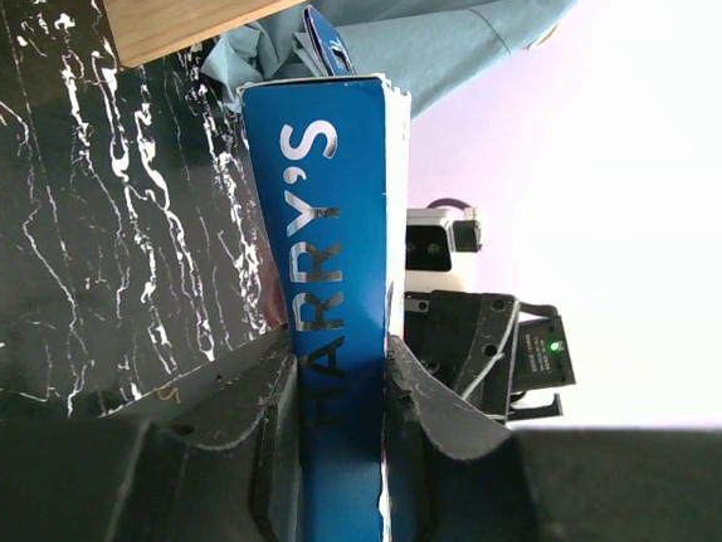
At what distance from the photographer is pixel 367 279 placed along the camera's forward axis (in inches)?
4.40

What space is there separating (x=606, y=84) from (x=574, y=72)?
4.9 centimetres

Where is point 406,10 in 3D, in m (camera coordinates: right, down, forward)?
(0.055, -0.314, 0.596)

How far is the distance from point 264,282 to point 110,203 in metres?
0.248

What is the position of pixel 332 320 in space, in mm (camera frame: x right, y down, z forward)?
(-7, 11, 114)

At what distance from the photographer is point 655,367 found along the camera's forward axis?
0.762 m

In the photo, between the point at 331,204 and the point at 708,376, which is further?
the point at 708,376

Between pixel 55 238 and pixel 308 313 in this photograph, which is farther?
pixel 55 238

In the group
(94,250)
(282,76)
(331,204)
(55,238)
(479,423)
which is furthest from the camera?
(282,76)

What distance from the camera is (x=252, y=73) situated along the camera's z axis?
2.054 feet

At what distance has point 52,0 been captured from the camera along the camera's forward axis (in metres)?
0.356

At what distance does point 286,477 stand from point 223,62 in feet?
1.807

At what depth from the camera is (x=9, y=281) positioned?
0.278 meters

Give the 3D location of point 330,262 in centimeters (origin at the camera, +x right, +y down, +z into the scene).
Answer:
(-0.7, -0.2, 10.9)

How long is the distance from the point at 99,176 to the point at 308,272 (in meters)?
0.324

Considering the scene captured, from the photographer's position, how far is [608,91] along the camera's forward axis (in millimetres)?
716

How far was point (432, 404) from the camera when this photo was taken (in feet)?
0.299

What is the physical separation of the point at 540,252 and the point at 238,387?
74.6 cm

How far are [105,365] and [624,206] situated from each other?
28.22 inches

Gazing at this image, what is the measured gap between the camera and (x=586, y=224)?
29.65 inches

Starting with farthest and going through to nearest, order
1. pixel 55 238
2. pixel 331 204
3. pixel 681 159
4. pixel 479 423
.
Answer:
pixel 681 159 > pixel 55 238 > pixel 331 204 > pixel 479 423

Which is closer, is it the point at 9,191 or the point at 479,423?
the point at 479,423

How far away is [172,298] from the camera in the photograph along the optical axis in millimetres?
419
